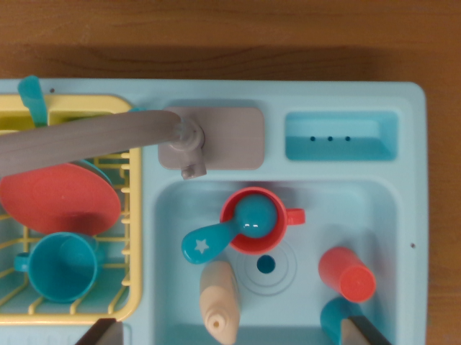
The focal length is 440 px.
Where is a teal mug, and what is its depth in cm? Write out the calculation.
Location: (61, 266)
Opposite edges: (39, 241), (84, 294)
Apparent span = sqrt((84 - 39)^2 + (294 - 241)^2) = 70 px
Real span ≈ 5.9 cm
Depth = focal length * real span / apparent span = 440 * 5.9 / 70 = 37.1 cm
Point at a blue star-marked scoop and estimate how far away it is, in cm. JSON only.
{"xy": [215, 239], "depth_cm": 36.7}
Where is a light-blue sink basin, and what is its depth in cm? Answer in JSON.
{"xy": [374, 209], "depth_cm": 40.8}
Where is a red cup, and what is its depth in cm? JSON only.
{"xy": [276, 219], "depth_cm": 40.1}
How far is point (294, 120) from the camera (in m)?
0.394
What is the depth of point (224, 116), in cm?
34.2
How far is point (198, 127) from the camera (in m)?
0.326
